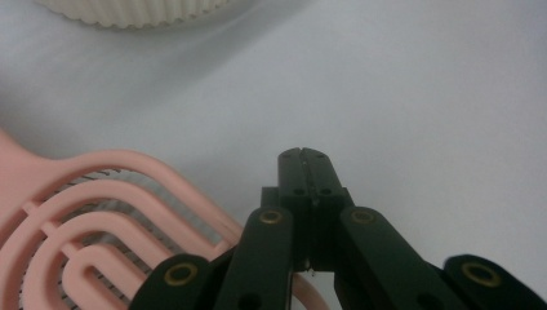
### What's the depth to the point at (147, 41) in meters? Round it. Leave out the unit.
0.14

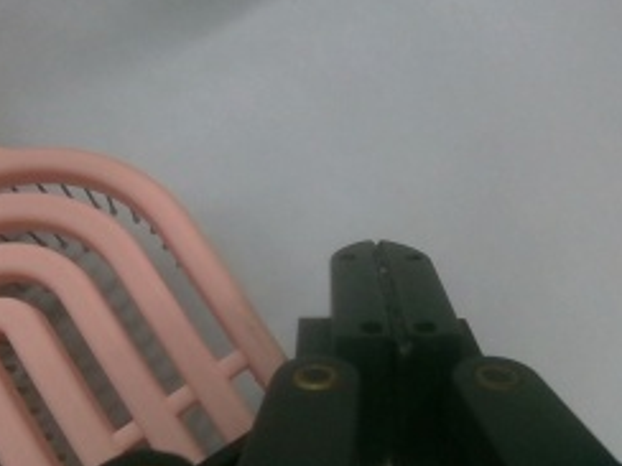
### What's the depth to the point at (156, 161) in meters? Round it. Leave out the unit.
0.14

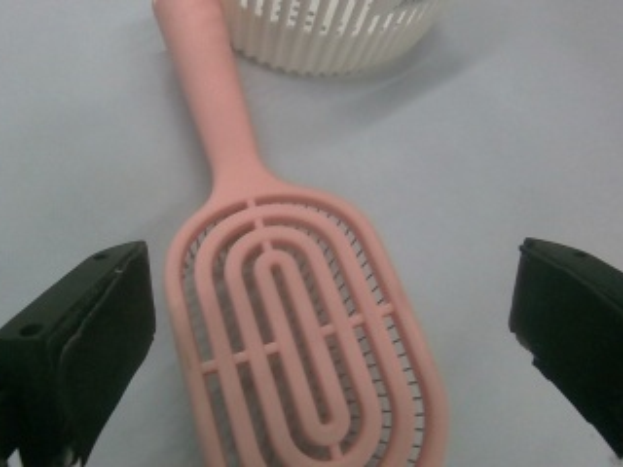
### What's the depth to the point at (43, 448) in meters? Round it. Leave out the unit.
0.06

